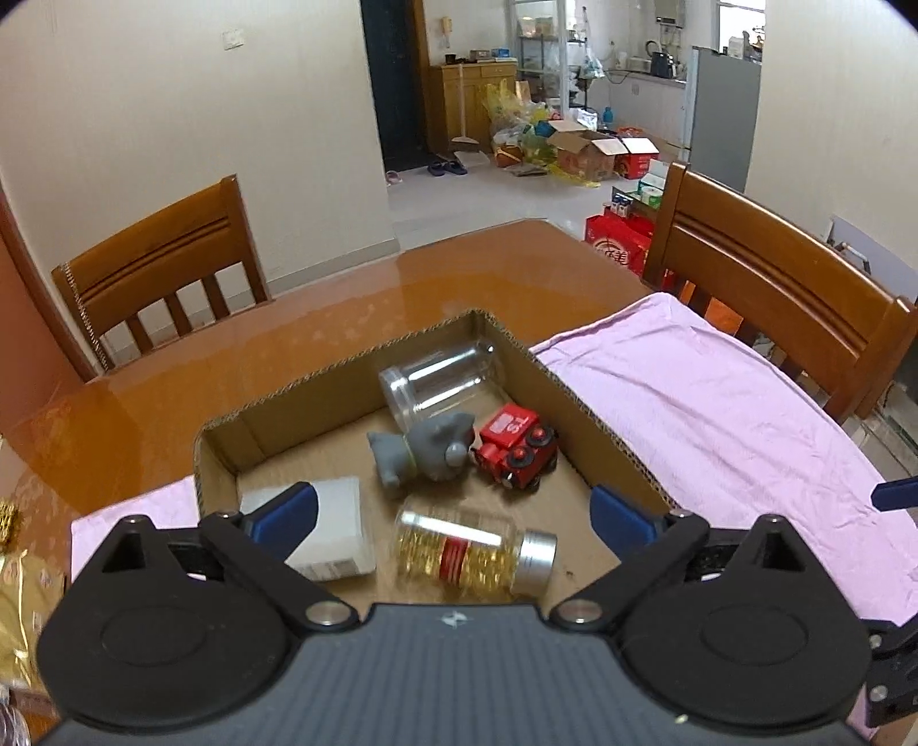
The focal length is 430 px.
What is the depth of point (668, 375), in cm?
36.8
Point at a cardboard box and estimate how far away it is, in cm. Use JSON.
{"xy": [307, 431], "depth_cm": 33.1}
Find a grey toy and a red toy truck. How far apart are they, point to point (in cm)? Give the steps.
Grey toy: pixel (435, 446), depth ~ 27.2 cm
Red toy truck: pixel (517, 451), depth ~ 27.3 cm
Difference in the image plane ~ 5.4 cm
Depth difference = 27.3 - 27.2 = 0.1 cm
Straight-line distance = sqrt(difference in the image plane**2 + depth difference**2) = sqrt(5.4**2 + 0.1**2) = 5.4 cm
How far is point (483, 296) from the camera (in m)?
0.484
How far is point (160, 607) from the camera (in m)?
0.051
